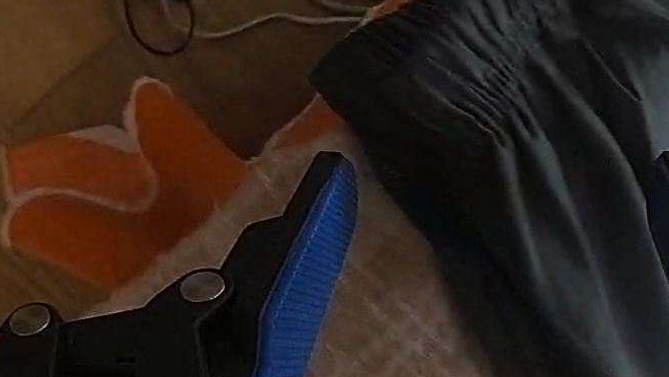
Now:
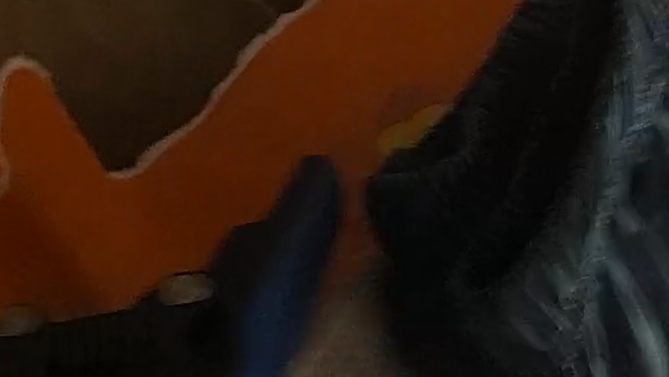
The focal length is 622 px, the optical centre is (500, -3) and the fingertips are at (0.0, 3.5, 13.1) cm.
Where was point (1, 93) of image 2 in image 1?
[134, 113]
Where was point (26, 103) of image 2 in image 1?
[159, 115]
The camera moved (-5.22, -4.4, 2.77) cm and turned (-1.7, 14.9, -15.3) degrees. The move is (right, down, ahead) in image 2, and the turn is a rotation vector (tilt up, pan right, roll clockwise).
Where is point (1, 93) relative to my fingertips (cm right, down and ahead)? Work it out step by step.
In image 1: (134, 113)
Lens distortion: too large to triangulate
Estimated depth: about 17.2 cm
Right of the camera: about -18.3 cm
Down from the camera: about 3.5 cm
Offset = (right, down, depth) - fingertips = (-18.3, 3.5, 17.2) - (0.0, 3.5, 13.1) = (-18.3, 0.0, 4.1) cm
Would closing now pinch that exact spot? no
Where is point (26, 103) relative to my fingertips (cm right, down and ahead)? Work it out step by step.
In image 1: (159, 115)
Lens distortion: too large to triangulate
Estimated depth: about 17.9 cm
Right of the camera: about -17.6 cm
Down from the camera: about 3.9 cm
Offset = (right, down, depth) - fingertips = (-17.6, 3.9, 17.9) - (0.0, 3.5, 13.1) = (-17.6, 0.4, 4.8) cm
Would closing now pinch that exact spot? no
